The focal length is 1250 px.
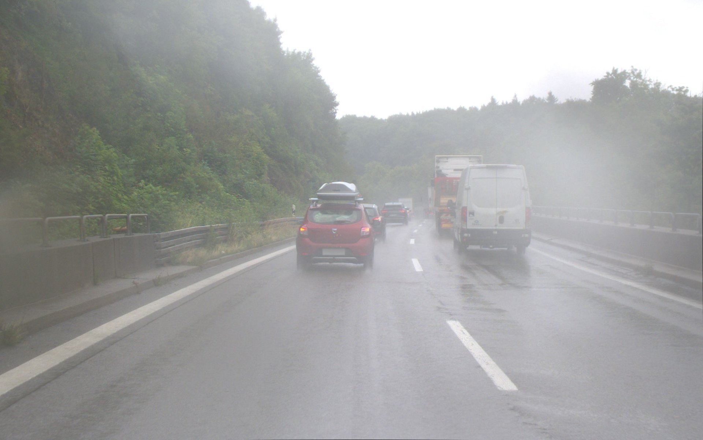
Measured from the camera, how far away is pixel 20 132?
33.9 metres

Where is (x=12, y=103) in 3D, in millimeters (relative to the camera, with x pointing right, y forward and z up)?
(-9721, 36205, 3202)

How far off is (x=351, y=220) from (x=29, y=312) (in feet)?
40.5

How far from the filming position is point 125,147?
1666 inches

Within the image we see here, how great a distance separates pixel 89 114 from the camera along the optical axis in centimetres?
4245

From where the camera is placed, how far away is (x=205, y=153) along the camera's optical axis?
179 ft

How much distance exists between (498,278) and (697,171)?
35978mm

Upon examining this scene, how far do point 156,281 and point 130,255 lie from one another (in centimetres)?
137

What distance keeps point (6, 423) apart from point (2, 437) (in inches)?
10.2

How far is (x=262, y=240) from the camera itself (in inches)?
1504

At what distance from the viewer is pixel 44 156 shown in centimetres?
3428

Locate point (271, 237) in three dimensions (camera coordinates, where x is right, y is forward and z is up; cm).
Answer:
(-245, 3942, -67)

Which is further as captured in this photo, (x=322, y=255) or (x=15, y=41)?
(x=15, y=41)

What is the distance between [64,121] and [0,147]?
5229 millimetres

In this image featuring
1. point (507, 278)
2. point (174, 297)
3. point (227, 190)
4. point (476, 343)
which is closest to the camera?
point (476, 343)

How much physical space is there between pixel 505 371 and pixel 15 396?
430cm

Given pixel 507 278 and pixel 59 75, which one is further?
pixel 59 75

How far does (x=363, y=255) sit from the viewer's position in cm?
2664

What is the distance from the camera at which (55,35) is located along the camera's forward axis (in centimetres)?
4231

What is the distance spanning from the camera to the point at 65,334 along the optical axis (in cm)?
1428

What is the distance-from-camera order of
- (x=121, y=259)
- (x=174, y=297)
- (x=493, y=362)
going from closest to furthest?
(x=493, y=362)
(x=174, y=297)
(x=121, y=259)

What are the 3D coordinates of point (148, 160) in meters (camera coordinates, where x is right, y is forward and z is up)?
(-6.89, 42.98, 1.89)
